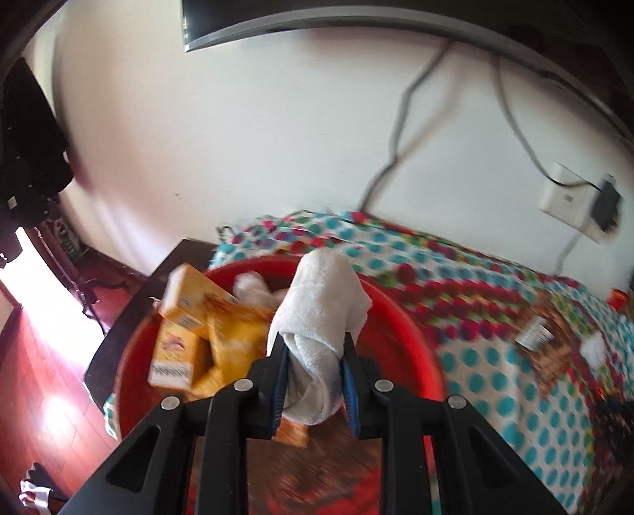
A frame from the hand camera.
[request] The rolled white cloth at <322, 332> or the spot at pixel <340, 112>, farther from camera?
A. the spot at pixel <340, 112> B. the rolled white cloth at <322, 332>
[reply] A.
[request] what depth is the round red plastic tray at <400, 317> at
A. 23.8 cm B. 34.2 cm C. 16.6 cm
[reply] A.
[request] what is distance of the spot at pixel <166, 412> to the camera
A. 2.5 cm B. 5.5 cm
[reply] B.
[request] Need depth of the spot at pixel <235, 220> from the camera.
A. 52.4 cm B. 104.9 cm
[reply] A.
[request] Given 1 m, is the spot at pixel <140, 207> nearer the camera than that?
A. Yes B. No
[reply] A.
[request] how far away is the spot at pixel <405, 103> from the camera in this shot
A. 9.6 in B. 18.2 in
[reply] A.
